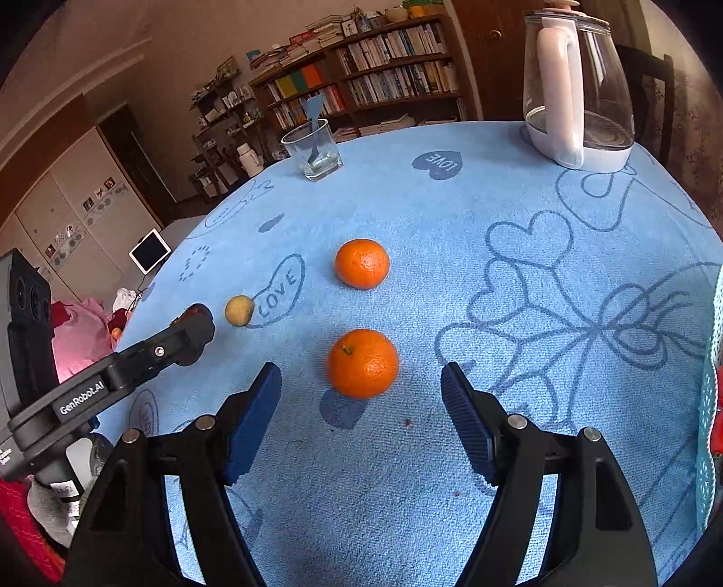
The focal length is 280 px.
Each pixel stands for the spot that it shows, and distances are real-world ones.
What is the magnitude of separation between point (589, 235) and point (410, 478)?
0.21 metres

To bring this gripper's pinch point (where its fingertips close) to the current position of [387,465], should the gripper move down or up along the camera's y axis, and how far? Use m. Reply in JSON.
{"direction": "down", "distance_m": 0.052}

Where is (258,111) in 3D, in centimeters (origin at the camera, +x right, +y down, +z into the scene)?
(-95.9, -176.5, 211.5)

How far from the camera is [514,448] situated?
60mm

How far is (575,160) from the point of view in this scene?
200mm

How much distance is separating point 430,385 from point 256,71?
8.199 feet

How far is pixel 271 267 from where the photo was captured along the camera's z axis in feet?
0.87

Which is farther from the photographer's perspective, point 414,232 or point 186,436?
point 414,232

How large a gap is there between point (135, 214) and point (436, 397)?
388.6 cm

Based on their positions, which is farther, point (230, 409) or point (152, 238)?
point (152, 238)

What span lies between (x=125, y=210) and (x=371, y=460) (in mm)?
3843

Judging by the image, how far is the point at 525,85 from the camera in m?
0.22

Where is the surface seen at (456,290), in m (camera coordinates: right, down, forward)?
(0.066, -0.004, 0.178)

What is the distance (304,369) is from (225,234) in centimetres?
27.2

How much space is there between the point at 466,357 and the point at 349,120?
7.050ft

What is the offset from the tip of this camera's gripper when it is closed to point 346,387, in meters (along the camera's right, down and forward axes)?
(-0.007, 0.011, 0.010)

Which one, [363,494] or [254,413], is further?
[363,494]

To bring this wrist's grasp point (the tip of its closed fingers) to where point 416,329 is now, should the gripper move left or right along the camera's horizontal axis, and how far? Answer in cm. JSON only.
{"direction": "right", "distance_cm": 3.6}

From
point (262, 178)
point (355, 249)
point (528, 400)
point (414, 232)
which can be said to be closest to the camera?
point (528, 400)

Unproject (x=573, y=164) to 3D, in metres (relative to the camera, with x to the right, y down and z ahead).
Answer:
(0.232, -0.142, 0.207)

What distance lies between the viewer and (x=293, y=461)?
141mm

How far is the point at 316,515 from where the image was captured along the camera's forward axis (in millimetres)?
115

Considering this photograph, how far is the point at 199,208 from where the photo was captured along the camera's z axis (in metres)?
3.26

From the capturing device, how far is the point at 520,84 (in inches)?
43.84

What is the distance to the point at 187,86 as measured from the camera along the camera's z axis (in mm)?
2032

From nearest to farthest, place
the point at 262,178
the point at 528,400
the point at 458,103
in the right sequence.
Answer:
the point at 528,400, the point at 262,178, the point at 458,103

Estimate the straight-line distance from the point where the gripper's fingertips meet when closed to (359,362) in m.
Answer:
0.009
